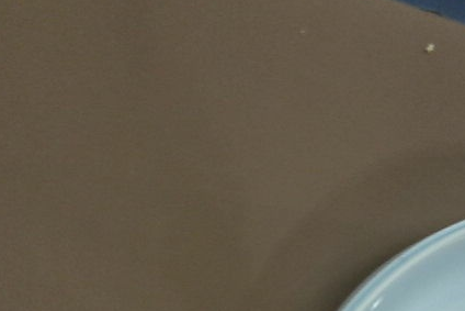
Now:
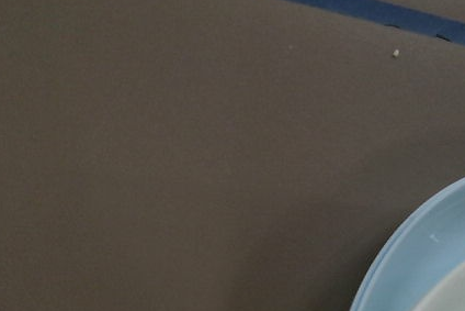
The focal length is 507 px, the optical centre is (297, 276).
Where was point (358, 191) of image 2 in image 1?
[355, 208]
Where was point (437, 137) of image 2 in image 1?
[458, 153]
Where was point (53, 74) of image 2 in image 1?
[18, 48]
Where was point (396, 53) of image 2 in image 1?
[430, 48]
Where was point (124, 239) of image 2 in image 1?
[90, 241]
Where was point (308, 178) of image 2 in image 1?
[301, 189]
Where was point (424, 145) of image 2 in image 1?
[442, 161]
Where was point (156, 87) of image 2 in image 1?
[136, 71]
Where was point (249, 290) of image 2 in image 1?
[220, 303]
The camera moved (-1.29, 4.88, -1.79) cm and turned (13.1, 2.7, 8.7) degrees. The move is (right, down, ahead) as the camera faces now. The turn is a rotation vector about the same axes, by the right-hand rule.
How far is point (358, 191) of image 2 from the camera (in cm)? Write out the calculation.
Same point in image 1: (355, 208)
Lens distortion: small
With the camera's turn undone = (355, 208) rotated by (-13.1, -2.7, -8.7) degrees = (329, 318)
Shift in y = 318 − 191 = 127 px
Pixels from centre = 318 − 276 = 42 px
Depth = (focal length × move down − pixels from centre × move ahead) / shift = (507 × 4.88 − 42 × (-1.79)) / 127 = (2474.16 − (-75.18)) / 127 = 2549.34 / 127 = 20.1 cm
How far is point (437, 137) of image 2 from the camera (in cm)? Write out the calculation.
Same point in image 1: (458, 153)
Lens distortion: small
With the camera's turn undone = (458, 153) rotated by (-13.1, -2.7, -8.7) degrees = (416, 252)
Shift in y = 252 − 137 = 115 px
Pixels from centre = 252 − 276 = -24 px
Depth = (focal length × move down − pixels from centre × move ahead) / shift = (507 × 4.88 − (-24) × (-1.79)) / 115 = (2474.16 − 42.96) / 115 = 2431.2 / 115 = 21.1 cm
